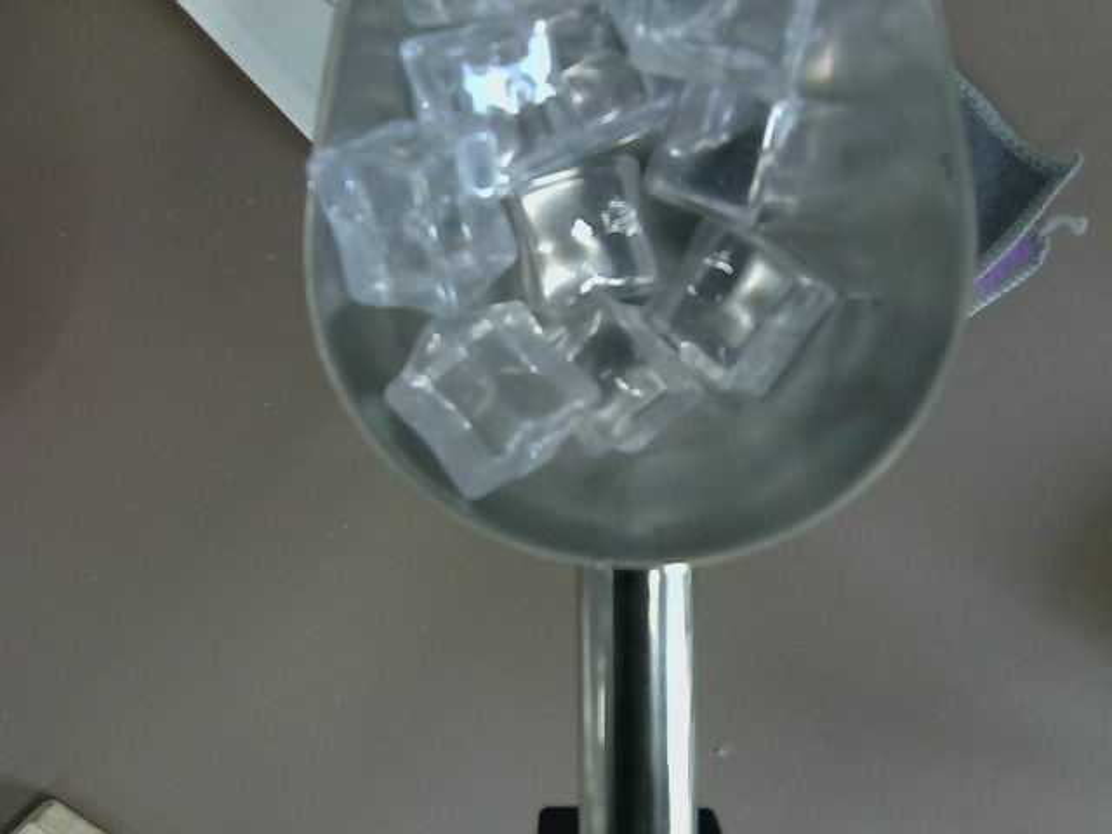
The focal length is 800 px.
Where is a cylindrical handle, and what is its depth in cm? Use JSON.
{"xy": [635, 612], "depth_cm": 12.1}
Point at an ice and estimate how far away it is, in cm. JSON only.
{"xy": [483, 390], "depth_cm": 15.5}
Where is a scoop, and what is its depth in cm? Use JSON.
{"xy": [754, 468], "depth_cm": 19.1}
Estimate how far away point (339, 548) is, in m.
0.36
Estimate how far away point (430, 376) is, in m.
0.15
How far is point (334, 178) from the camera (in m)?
0.16
